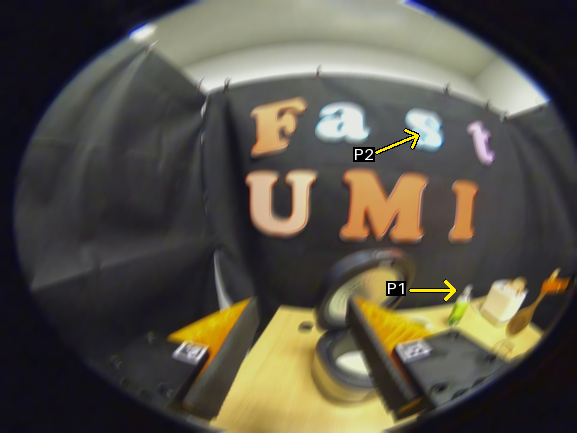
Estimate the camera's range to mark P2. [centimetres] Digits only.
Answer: 61.8
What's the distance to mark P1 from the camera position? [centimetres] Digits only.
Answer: 61.1
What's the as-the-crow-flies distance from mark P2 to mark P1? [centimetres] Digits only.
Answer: 85.2
